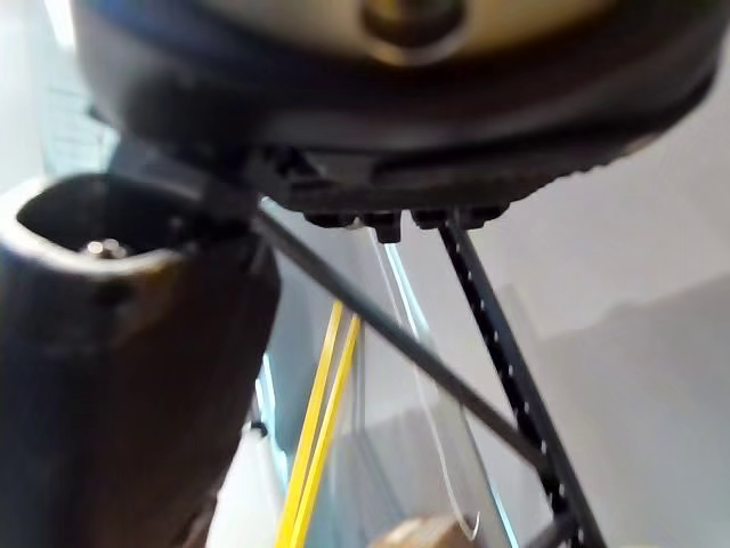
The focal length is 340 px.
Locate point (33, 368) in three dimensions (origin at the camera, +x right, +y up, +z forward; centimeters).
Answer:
(-4.3, -1.1, 4.3)

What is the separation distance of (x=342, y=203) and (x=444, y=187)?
0.021 meters

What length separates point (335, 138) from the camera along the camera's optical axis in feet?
0.171

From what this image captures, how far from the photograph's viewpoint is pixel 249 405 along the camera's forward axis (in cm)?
7.3

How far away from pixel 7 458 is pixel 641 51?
0.100 meters

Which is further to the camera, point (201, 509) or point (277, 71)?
point (201, 509)

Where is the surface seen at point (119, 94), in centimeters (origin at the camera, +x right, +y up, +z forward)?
(-3.7, 2.7, 4.9)

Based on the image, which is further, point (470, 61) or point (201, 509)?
point (201, 509)

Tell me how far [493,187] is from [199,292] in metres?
0.056

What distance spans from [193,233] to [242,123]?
0.017m

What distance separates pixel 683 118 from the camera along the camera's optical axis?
5.5 centimetres

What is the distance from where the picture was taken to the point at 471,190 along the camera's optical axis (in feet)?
0.221

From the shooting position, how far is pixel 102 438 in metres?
0.049

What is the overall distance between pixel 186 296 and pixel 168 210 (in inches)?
0.50

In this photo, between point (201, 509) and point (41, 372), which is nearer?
point (41, 372)

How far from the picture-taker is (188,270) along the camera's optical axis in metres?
0.049

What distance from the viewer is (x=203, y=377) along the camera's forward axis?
2.27 inches

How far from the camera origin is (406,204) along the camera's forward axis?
0.075 metres

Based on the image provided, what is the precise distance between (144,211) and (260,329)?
1.08 inches

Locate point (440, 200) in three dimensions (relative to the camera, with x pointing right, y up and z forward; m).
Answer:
(0.014, 0.017, 0.072)

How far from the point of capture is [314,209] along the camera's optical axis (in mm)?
74
